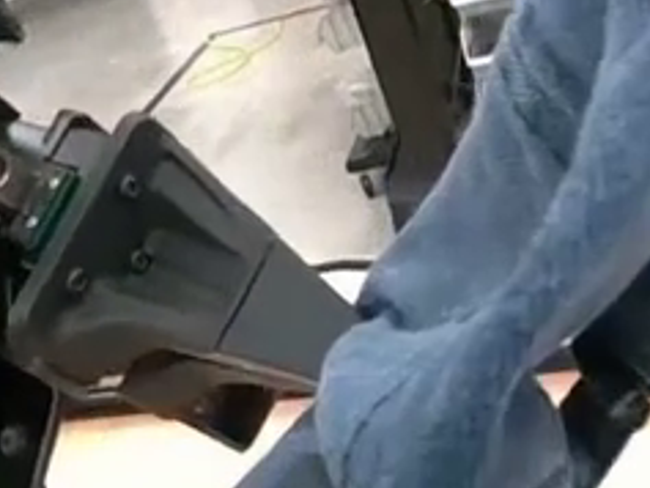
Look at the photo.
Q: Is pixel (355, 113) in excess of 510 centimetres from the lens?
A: nope
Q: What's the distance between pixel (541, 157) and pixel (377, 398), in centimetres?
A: approx. 4.6 centimetres
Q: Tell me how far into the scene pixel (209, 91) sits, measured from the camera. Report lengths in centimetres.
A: approx. 429.2 centimetres
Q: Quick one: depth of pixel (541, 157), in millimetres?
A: approx. 116 millimetres
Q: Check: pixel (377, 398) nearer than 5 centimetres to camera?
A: nope
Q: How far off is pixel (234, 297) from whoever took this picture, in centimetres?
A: approx. 19.9 centimetres
